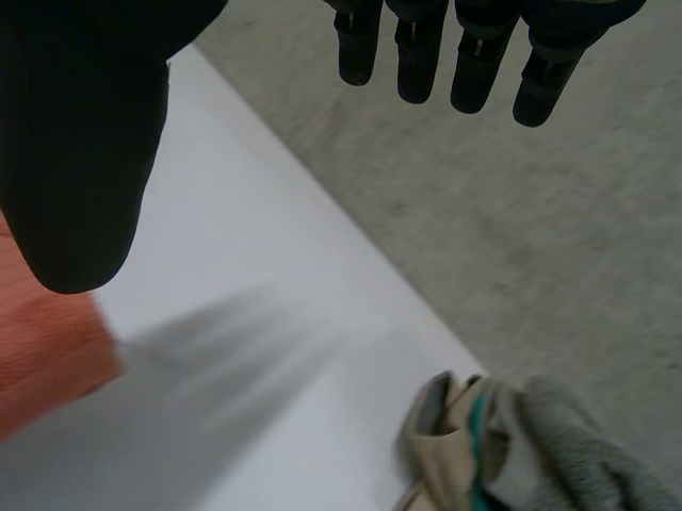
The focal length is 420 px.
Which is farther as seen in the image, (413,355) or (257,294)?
(413,355)

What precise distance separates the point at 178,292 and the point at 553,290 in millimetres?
549

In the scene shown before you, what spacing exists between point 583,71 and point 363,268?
40.6 centimetres

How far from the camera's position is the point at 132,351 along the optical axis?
23.4cm

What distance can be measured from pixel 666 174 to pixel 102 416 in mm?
684

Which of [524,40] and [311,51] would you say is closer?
[524,40]

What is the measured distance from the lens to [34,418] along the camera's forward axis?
0.18 metres

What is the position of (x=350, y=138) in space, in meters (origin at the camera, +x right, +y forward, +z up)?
(0.021, 0.701, 0.189)

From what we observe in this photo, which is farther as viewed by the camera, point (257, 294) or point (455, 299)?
point (455, 299)

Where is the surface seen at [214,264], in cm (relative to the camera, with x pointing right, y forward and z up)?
(-9.9, 34.1, -1.0)

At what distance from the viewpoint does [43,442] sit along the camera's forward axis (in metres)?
0.17

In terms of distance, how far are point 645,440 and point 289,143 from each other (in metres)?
0.73

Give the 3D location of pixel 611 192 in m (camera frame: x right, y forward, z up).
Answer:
(0.383, 0.582, 0.084)

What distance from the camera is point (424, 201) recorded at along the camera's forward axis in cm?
67.3

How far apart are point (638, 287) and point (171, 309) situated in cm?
61.9

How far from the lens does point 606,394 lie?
62.1 cm

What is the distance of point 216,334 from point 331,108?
51.7cm

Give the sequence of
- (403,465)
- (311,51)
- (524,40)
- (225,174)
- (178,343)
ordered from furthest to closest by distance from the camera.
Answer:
1. (311,51)
2. (524,40)
3. (225,174)
4. (403,465)
5. (178,343)

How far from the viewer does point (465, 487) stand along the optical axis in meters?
0.29

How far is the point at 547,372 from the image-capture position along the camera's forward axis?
645mm

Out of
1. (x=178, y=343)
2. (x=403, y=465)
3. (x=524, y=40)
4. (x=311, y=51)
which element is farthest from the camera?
(x=311, y=51)

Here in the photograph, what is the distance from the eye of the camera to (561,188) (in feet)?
1.98

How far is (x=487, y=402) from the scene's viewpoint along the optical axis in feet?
1.24
